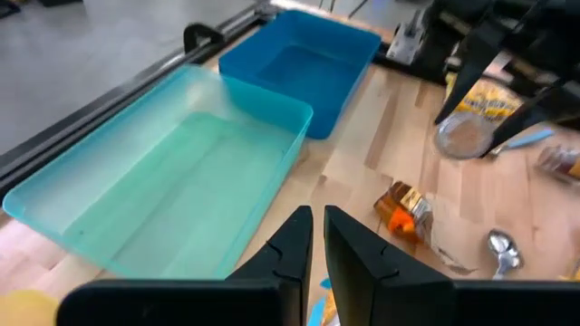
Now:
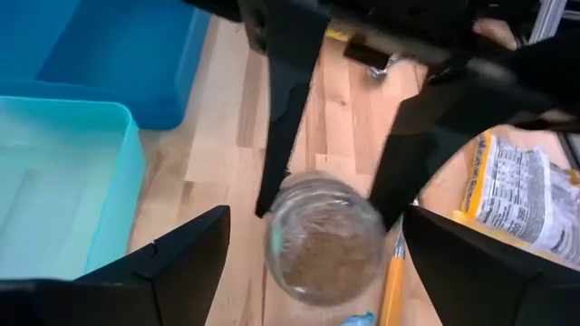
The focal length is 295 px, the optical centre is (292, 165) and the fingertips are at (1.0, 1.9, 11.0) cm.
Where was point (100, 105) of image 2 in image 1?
[292, 101]
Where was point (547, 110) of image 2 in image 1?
out of view
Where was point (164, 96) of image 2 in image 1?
[333, 110]
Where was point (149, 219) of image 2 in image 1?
[291, 189]
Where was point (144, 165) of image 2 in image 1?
[297, 154]
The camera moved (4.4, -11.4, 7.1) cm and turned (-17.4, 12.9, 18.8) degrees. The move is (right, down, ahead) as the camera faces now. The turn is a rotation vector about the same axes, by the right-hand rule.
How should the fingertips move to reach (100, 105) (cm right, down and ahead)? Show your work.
Match in image 1: (292, 101)
Lens distortion: small
Without the rotation = (292, 101) rotated by (17.4, -12.9, -18.8) degrees = (180, 10)
Disparity in y = 10 - 105 = -95 px
Pixels from centre = 10 - 165 = -155 px
Depth = (focal length * move down - pixels from centre * move ahead) / disparity = (295 * (-11.4) - (-155) * 7.1) / (-95) = (-3363 - (-1100.5)) / (-95) = -2262.5 / (-95) = 23.8 cm
Right of the camera: about -15.7 cm
Down from the camera: about -4.9 cm
Offset = (right, down, depth) - fingertips = (-15.7, -4.9, 23.8) - (1.0, 1.9, 11.0) = (-16.7, -6.8, 12.8) cm
Would the fingertips close on that exact spot? no
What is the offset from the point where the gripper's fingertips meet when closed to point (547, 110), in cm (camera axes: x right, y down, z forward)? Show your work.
Match in image 1: out of view, so can't triangulate
Estimated depth: about 9.6 cm
Right of the camera = (x - centre x) * depth / focal length = (547 - 292) * 9.6 / 295 = 8.3 cm
Down from the camera = (y - centre y) * depth / focal length = (110 - 165) * 9.6 / 295 = -1.8 cm
Offset = (right, down, depth) - fingertips = (8.3, -1.8, 9.6) - (1.0, 1.9, 11.0) = (7.3, -3.7, -1.4) cm
Would the fingertips close on that exact spot? no
